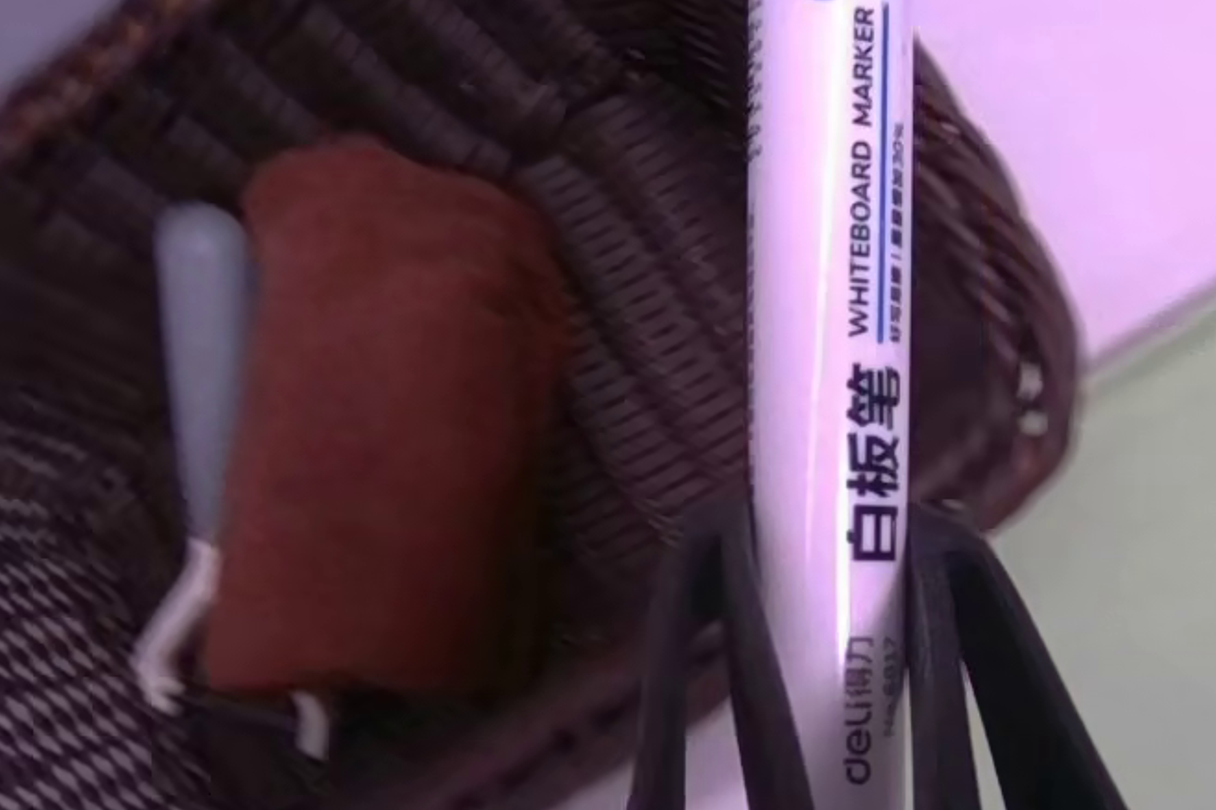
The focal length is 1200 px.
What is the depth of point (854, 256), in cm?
11.3
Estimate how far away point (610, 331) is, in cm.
33.1
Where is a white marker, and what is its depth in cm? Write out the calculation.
Location: (828, 276)
Opposite edges: (753, 508), (908, 508)
Span in the image = 908 - 753 = 155 px
True span ~ 1.5 cm
Distance = focal length * true span / span in the image = 1200 * 1.5 / 155 = 11.6 cm
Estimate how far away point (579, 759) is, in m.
0.226
